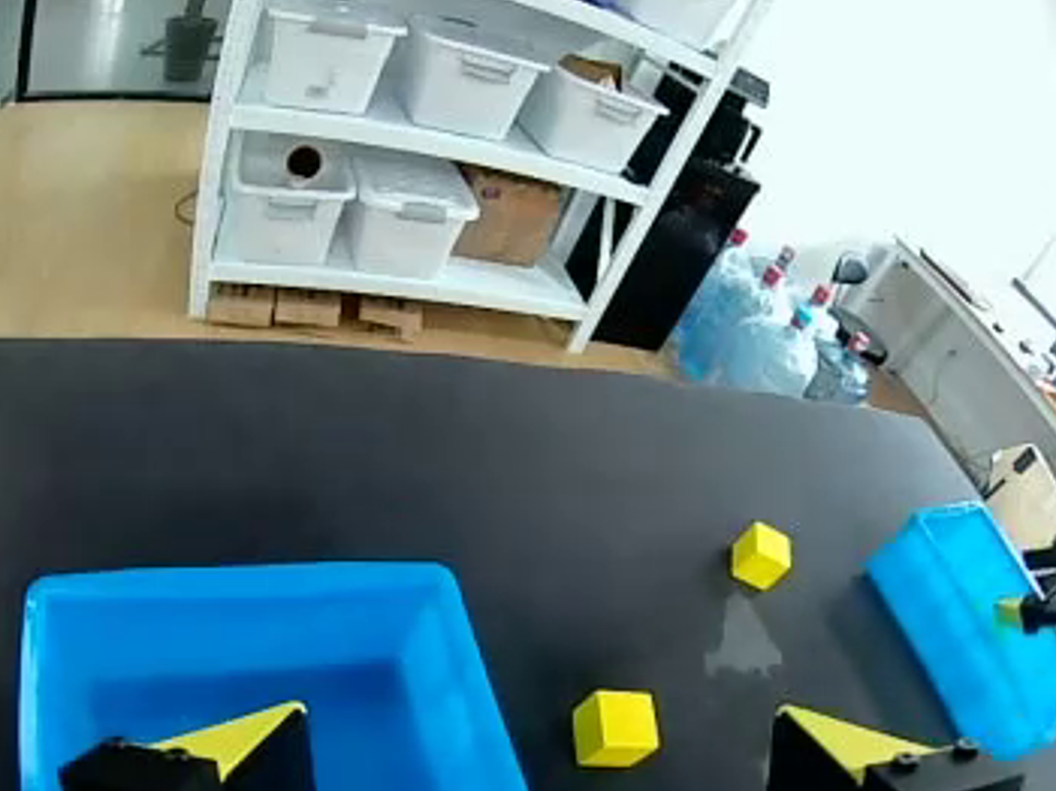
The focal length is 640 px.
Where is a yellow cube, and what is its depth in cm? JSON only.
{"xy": [613, 726], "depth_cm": 28.3}
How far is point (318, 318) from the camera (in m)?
1.534
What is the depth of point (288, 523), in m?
0.316
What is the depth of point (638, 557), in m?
0.403
